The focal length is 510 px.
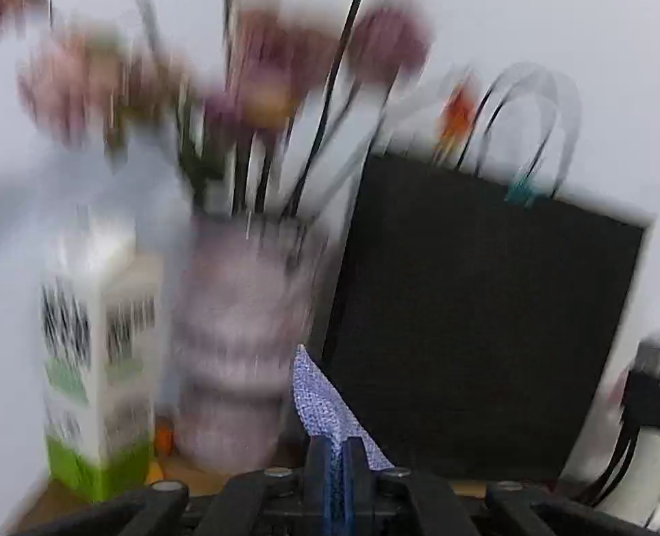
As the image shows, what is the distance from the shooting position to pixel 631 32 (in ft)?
1.519

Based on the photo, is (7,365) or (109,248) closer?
(109,248)

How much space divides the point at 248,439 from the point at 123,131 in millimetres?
293

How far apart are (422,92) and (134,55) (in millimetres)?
275

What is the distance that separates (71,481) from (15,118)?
41.9cm

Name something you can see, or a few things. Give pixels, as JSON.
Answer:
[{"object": "purple cloth", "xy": [325, 406]}]

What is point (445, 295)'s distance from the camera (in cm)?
42.3

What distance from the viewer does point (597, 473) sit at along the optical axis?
0.569 meters

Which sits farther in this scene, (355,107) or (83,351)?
(355,107)

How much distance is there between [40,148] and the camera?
0.518 metres

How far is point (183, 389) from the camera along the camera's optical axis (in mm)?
473

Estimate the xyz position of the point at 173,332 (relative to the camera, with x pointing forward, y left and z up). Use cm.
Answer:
(44.6, 14.2, -5.6)

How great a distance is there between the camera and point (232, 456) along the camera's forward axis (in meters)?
0.454

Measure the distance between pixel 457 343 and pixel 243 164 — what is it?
0.232 metres

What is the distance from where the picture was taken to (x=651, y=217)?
19.96 inches

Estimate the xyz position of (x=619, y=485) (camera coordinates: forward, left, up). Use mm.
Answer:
(433, -302, -218)

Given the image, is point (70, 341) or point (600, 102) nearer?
point (70, 341)

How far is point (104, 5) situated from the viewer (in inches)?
18.85
